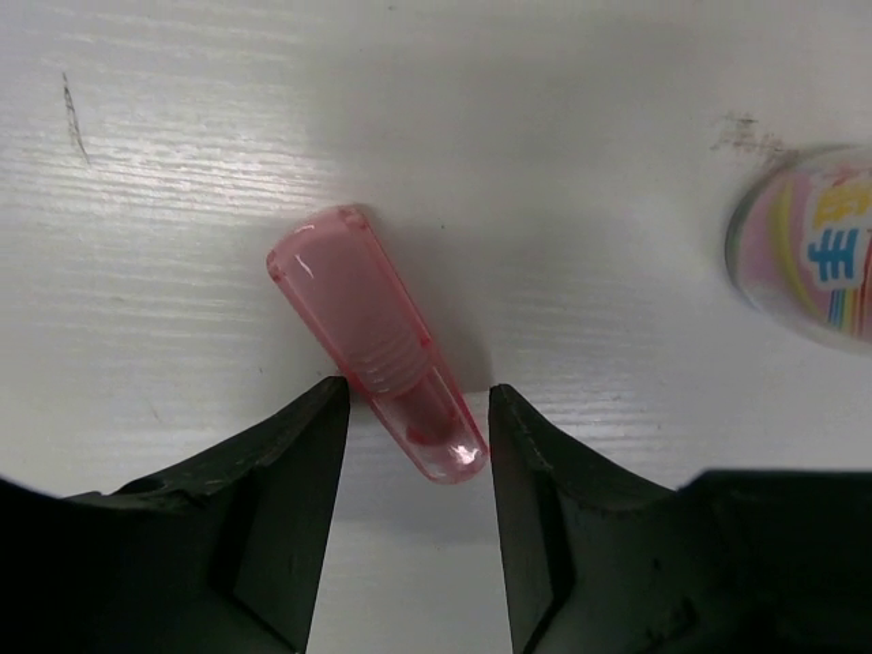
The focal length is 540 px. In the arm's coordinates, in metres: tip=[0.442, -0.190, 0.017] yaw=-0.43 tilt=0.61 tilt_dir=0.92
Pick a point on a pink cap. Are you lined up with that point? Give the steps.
Pink cap: at (375, 341)
Spot straight below the gripper: (414, 391)
Gap right in the image ≈ -0.010 m
Gap up in the image ≈ 0.016 m
Image right, in the arm's axes = (cos(yaw), sin(yaw)) = (cos(-0.43), sin(-0.43)) = (0.909, -0.417)
Image up, in the arm's axes = (-sin(yaw), cos(yaw)) = (0.417, 0.909)
Move = gap right · image right + gap up · image up = -0.010 · (0.909, -0.417) + 0.016 · (0.417, 0.909) = (-0.002, 0.019) m
Goal = tip + move = (0.442, -0.190) + (-0.002, 0.019) = (0.440, -0.171) m
Distance to move = √((-0.002)² + 0.019²) = 0.019 m
Lined up (within 0.02 m)? 0.019 < 0.02, so yes
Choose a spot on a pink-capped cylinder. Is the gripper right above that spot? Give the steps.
Pink-capped cylinder: at (807, 252)
Spot straight below the gripper: (414, 391)
Gap right in the image ≈ 0.089 m
Gap up in the image ≈ 0.042 m
Image right, in the arm's axes = (cos(yaw), sin(yaw)) = (cos(-0.43), sin(-0.43)) = (0.909, -0.417)
Image up, in the arm's axes = (-sin(yaw), cos(yaw)) = (0.417, 0.909)
Move = gap right · image right + gap up · image up = 0.089 · (0.909, -0.417) + 0.042 · (0.417, 0.909) = (0.098, 0.001) m
Goal = tip + move = (0.442, -0.190) + (0.098, 0.001) = (0.540, -0.189) m
Distance to move = √(0.098² + 0.001²) = 0.098 m
Lined up (within 0.02 m)? 0.098 ≥ 0.02, so no
